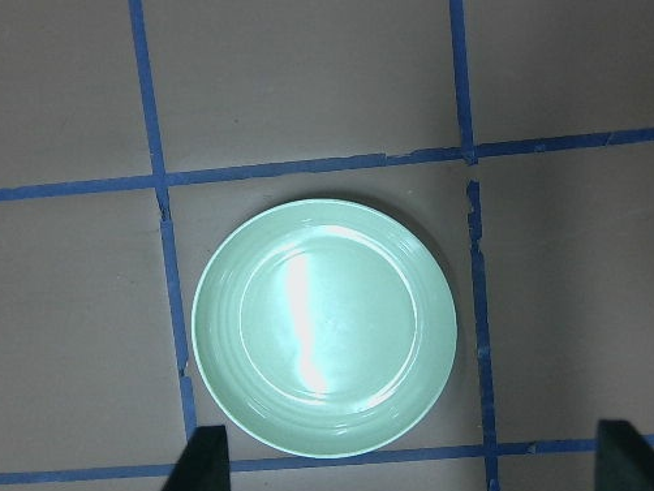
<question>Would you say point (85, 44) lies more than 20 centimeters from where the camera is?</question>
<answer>Yes</answer>
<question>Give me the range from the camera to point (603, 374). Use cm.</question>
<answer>47.4</answer>
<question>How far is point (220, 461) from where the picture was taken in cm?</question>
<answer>14.7</answer>
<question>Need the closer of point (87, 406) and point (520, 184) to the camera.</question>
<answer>point (520, 184)</answer>
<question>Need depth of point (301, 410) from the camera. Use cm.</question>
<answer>50.0</answer>
